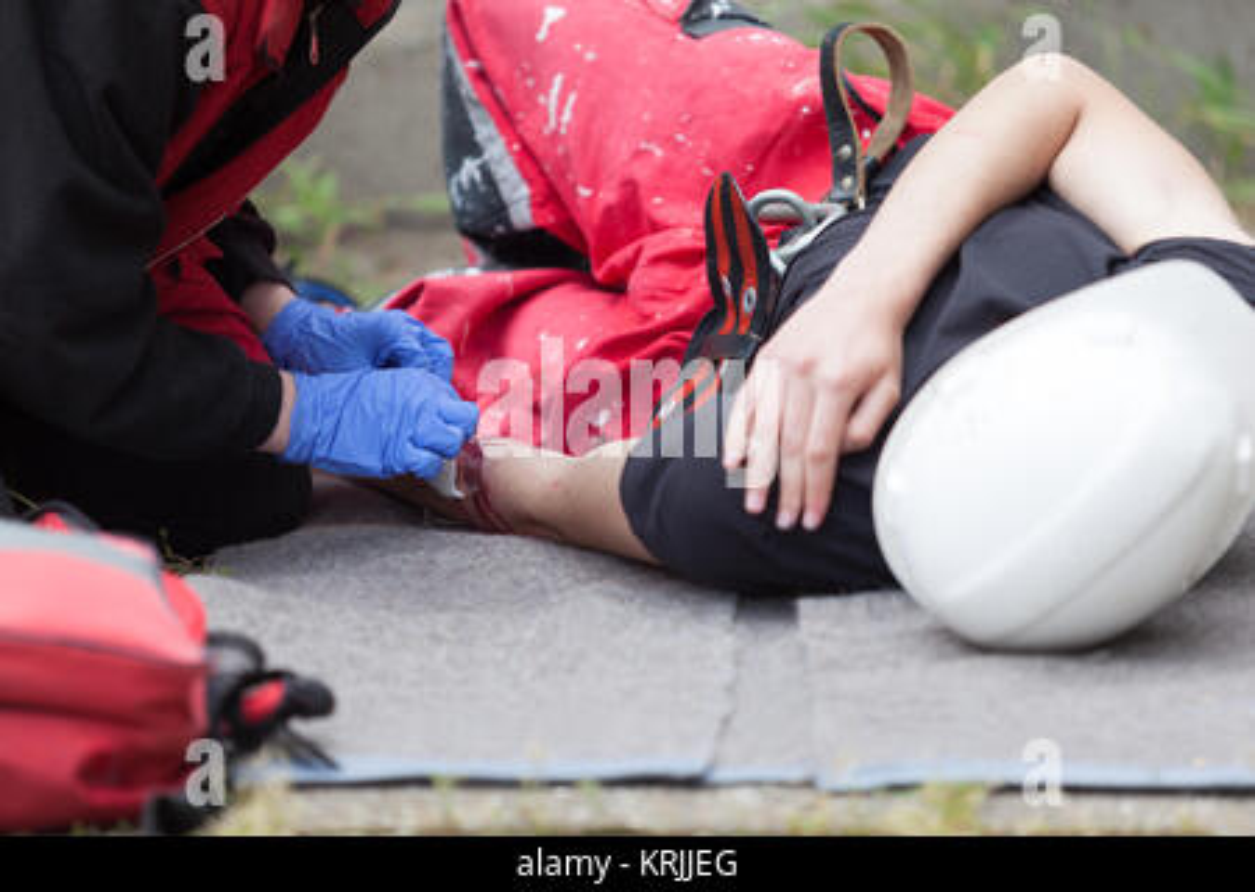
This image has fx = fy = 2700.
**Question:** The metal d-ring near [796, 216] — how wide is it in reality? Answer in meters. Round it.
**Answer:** Approximately 0.07 meters

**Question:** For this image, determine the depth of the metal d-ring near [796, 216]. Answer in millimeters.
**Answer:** Approximately 2183 millimeters

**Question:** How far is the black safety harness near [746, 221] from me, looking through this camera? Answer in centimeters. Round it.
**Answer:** Approximately 204 centimeters

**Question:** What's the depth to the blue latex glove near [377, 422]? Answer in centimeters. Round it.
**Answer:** Approximately 208 centimeters

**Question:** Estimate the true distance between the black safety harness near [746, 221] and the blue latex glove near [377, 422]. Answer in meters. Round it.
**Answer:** Approximately 0.32 meters

